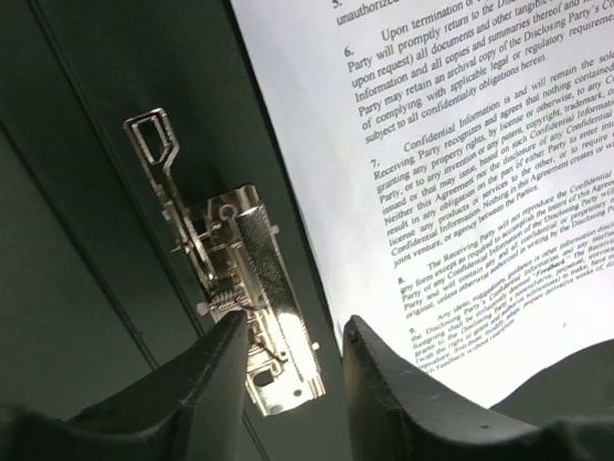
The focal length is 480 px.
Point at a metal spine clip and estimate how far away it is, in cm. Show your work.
Location: (223, 229)
Edges: (195, 270), (275, 237)
Size in pixels = sqrt((275 - 195)^2 + (270 - 237)^2) = 87 px
Physical size: about 2.8 cm
Depth = focal length * physical size / size in pixels = 480 * 2.8 / 87 = 15.4 cm
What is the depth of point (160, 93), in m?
0.13
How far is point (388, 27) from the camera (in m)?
0.14
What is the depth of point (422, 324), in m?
0.20
